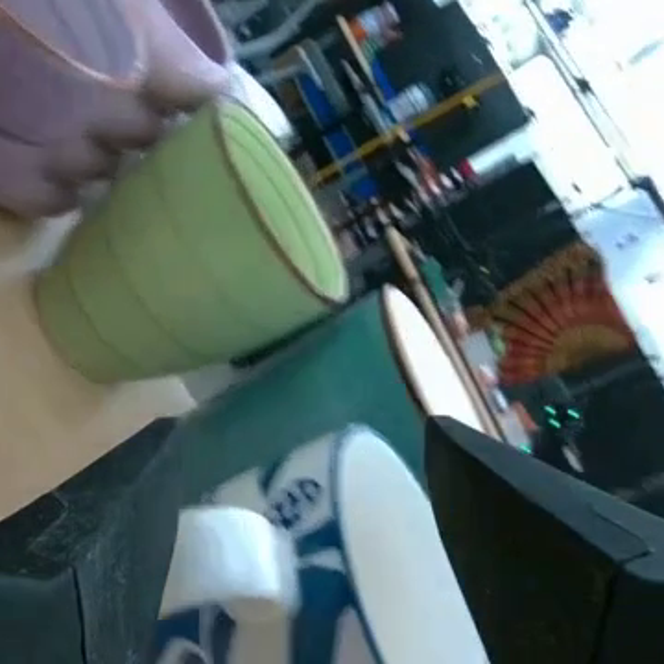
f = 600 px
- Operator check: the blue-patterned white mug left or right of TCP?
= right
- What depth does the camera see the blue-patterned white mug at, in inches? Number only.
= 4.8
